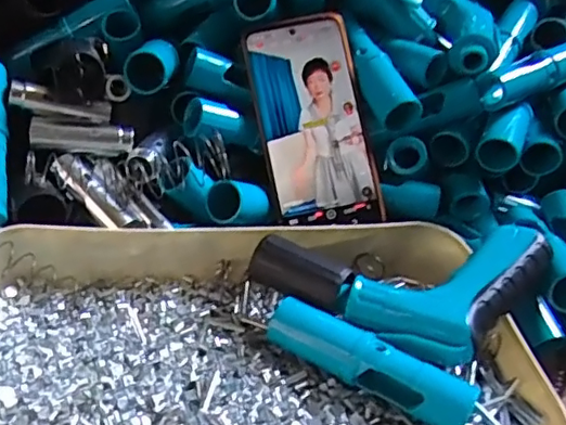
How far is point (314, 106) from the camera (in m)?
0.444
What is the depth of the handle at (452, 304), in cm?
36.6
